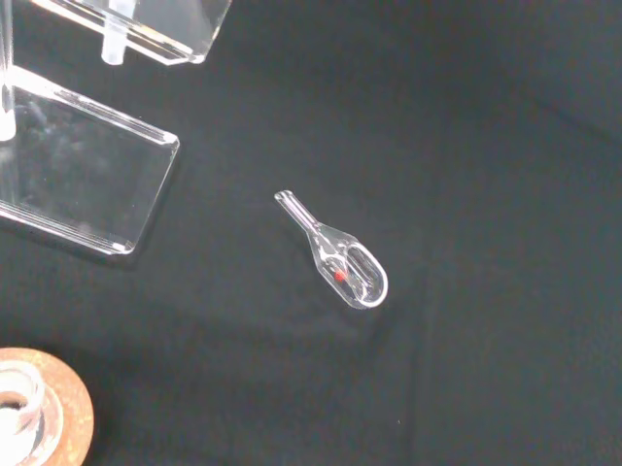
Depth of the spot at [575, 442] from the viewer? 46.1 cm.
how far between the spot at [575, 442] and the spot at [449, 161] 24.8 cm.
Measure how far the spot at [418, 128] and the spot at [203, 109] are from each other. 19.4 cm.
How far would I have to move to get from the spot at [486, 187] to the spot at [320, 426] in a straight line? 26.9 cm.
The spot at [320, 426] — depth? 38.1 cm.
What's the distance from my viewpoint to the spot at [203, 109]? 44.0 cm.
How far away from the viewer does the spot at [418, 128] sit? 52.6 cm.
